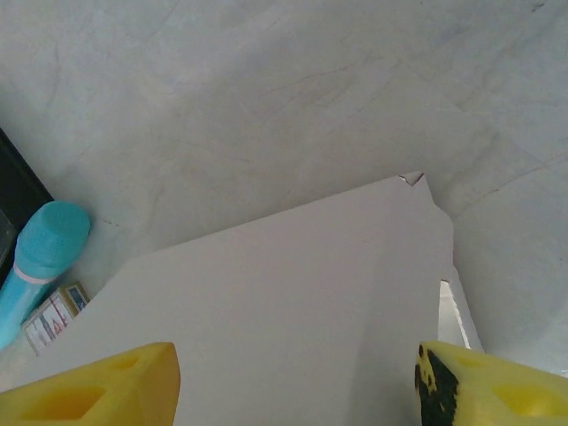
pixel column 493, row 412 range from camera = 6 centimeters
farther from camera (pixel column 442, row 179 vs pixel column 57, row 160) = Pixel column 57, row 160
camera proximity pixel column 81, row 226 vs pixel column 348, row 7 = Pixel column 348, row 7
